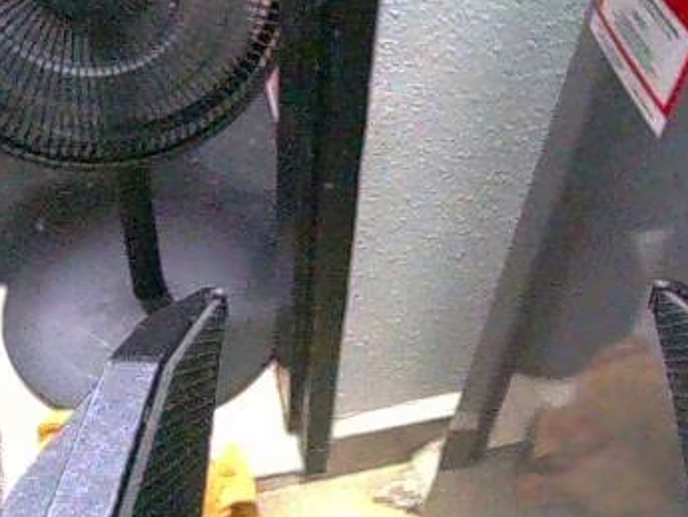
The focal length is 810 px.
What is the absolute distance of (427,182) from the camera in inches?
22.37

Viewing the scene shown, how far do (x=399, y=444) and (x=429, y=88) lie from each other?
1.459 ft

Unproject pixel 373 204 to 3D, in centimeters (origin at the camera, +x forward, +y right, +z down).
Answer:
(57.7, 2.2, -3.9)

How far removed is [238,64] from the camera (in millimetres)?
634

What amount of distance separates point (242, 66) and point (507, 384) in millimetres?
319

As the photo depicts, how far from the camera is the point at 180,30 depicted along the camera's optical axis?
61.4cm

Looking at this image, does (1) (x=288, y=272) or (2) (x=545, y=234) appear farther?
(1) (x=288, y=272)

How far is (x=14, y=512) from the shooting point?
0.075 metres

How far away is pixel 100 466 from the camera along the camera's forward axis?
7.6 cm

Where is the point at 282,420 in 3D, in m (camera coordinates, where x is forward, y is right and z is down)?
(0.865, -0.065, 0.171)

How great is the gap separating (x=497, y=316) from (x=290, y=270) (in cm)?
19.4

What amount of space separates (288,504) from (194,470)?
0.776 m

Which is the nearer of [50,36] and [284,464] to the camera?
[50,36]

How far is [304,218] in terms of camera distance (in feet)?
1.961

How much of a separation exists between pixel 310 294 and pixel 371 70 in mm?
222

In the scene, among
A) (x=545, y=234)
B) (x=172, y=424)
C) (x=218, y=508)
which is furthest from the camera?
(x=218, y=508)

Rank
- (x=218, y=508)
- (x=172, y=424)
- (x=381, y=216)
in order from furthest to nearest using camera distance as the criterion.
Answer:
(x=218, y=508), (x=381, y=216), (x=172, y=424)

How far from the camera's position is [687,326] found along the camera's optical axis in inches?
4.02

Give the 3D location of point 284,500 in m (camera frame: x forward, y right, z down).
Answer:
(0.835, -0.060, 0.245)

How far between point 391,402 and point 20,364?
397 millimetres

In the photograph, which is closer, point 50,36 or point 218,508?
point 50,36

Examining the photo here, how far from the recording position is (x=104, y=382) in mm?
88

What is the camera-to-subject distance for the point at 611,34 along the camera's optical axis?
14.37 inches
